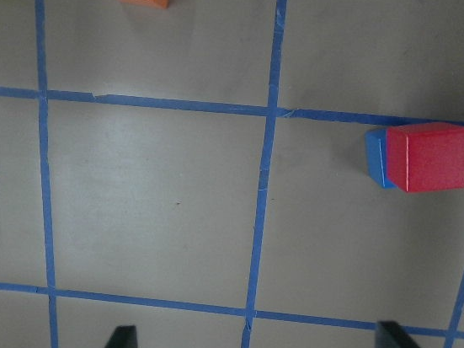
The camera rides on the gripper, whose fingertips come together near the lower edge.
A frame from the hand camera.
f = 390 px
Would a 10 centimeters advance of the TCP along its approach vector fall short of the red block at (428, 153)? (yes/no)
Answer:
Yes
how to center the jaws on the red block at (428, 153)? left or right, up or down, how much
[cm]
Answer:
To aim the arm at the red block at (428, 153), jog it 14.9 centimeters to the right and 7.0 centimeters up.
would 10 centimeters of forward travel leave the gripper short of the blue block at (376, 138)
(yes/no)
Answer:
Yes
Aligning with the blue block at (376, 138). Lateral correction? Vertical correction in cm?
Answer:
Aligning the claw with the blue block at (376, 138) in the end effector's frame takes 12.9 centimeters to the right and 8.4 centimeters up.
